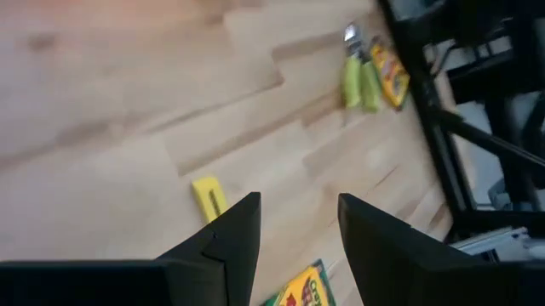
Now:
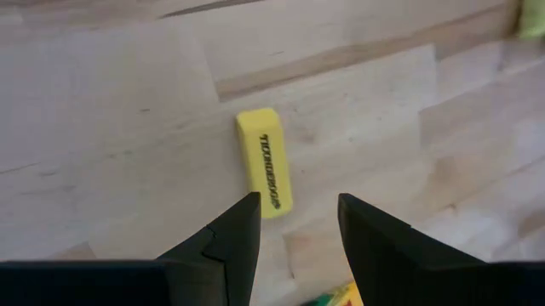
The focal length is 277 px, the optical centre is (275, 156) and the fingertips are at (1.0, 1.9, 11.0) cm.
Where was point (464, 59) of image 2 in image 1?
[321, 123]
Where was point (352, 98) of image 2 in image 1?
[259, 159]
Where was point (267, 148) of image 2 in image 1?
[214, 197]
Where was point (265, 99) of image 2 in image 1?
[207, 169]
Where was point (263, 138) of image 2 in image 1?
[211, 192]
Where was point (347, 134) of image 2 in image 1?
[260, 181]
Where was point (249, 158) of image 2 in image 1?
[204, 206]
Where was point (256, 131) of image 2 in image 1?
[206, 188]
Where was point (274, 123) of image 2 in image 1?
[215, 182]
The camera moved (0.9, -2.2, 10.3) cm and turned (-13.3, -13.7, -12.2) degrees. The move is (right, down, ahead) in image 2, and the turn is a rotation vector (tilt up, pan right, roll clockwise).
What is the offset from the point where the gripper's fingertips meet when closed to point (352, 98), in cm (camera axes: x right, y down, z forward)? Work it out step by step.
Match in image 1: (259, 159)
Lens distortion: small
Corrected for the turn = (259, 159) rotated by (13.3, 13.7, 12.2) degrees = (333, 97)
Parallax in x = 333 - 352 = -19 px
Pixels from centre = 333 - 275 = 58 px
Depth = (focal length * move right - pixels from centre * move ahead) / parallax = (277 * 0.9 - 58 * 10.3) / (-19) = (249.3 - 597.4) / (-19) = -348.1 / (-19) = 18.3 cm
Right of the camera = (x - centre x) * depth / focal length = (352 - 275) * 18.3 / 277 = 5.1 cm
Down from the camera = (y - centre y) * depth / focal length = (98 - 156) * 18.3 / 277 = -3.8 cm
Offset = (right, down, depth) - fingertips = (5.1, -3.8, 18.3) - (1.0, 1.9, 11.0) = (4.1, -5.7, 7.3) cm
Between the fingers? no
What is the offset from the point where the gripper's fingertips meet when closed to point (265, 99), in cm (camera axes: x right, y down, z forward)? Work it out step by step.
Match in image 1: (207, 169)
Lens distortion: small
Corrected for the turn = (207, 169) rotated by (13.3, 13.7, 12.2) degrees = (279, 97)
Parallax in x = 279 - 265 = 14 px
Pixels from centre = 279 - 275 = 4 px
Depth = (focal length * move right - pixels from centre * move ahead) / parallax = (277 * 0.9 - 4 * 10.3) / 14 = (249.3 - 41.2) / 14 = 208.1 / 14 = 14.9 cm
Right of the camera = (x - centre x) * depth / focal length = (265 - 275) * 14.9 / 277 = -0.5 cm
Down from the camera = (y - centre y) * depth / focal length = (99 - 156) * 14.9 / 277 = -3.1 cm
Offset = (right, down, depth) - fingertips = (-0.5, -3.1, 14.9) - (1.0, 1.9, 11.0) = (-1.5, -5.0, 3.9) cm
Between the fingers? no
